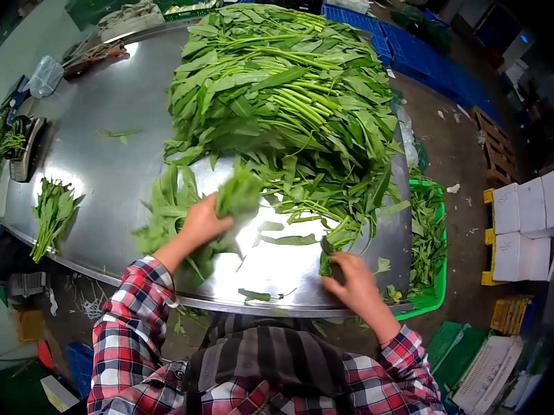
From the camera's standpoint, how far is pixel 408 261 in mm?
506

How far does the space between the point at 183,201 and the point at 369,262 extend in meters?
0.488

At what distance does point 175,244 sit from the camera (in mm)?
346

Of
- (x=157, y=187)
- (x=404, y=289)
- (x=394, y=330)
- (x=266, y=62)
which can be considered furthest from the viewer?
(x=404, y=289)

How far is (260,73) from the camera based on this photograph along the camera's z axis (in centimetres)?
32.9

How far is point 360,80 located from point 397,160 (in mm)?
301

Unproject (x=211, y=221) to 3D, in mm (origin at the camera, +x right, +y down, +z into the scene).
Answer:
(-123, 27, 385)

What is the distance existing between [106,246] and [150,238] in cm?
20.8

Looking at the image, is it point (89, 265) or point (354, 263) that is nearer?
point (354, 263)

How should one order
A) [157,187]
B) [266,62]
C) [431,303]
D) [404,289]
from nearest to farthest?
[266,62]
[157,187]
[404,289]
[431,303]

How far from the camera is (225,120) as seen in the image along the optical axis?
1.234 ft

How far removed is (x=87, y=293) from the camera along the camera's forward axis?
1.029 metres

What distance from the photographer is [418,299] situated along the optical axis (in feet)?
2.503

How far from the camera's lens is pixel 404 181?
0.538m

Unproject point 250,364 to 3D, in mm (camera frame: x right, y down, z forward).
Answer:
(-25, 167, 180)

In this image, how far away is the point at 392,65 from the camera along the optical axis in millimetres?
1501

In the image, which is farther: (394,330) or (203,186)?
(203,186)

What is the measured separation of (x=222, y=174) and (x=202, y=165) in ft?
0.191

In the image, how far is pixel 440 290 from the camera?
2.281 ft

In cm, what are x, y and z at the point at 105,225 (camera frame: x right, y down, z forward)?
(-49.9, 5.3, 47.3)

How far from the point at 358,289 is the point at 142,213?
0.535 m

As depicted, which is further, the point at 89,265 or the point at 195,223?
the point at 89,265

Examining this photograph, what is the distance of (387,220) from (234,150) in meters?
0.442
